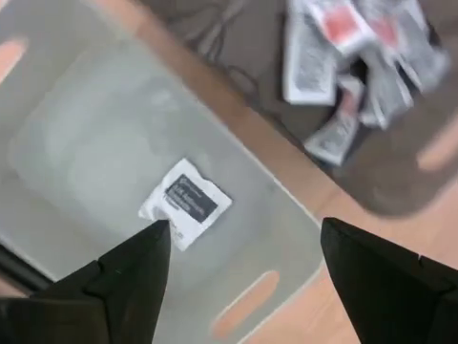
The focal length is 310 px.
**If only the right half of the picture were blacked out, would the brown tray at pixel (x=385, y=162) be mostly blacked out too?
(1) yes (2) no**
(1) yes

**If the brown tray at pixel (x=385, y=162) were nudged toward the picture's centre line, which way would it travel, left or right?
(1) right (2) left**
(2) left

